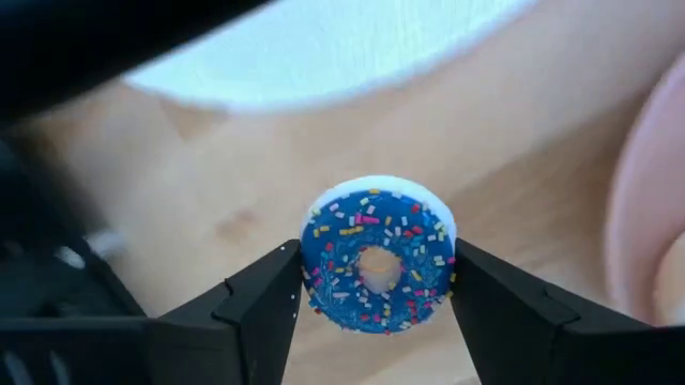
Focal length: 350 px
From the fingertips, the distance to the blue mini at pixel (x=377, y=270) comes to 1.3 cm.
